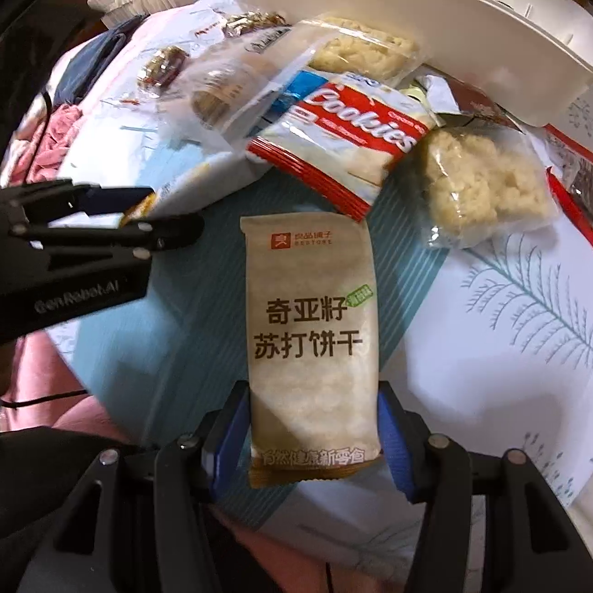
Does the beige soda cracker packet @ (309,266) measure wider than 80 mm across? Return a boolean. False
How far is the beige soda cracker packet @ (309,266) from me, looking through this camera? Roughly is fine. Roughly 0.11 m.
